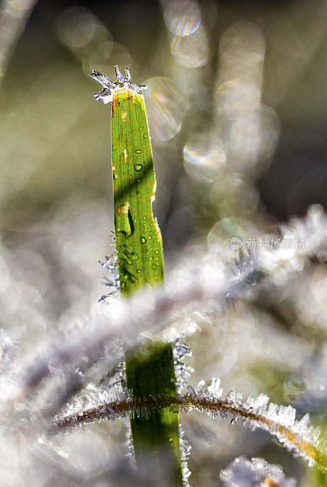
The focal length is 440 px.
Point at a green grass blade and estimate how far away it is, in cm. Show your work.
Position in the image: (139, 276)
Opposite edges: (123, 87), (160, 476)
Apparent size = √((160 - 123)² + (476 - 87)²) = 391 px
Actual size ≈ 4.3 cm
Depth = focal length · actual size / apparent size = 440 · 4.3 / 391 = 4.8 cm
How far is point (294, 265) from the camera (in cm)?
4.5
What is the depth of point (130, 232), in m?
0.050
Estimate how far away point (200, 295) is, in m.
0.043
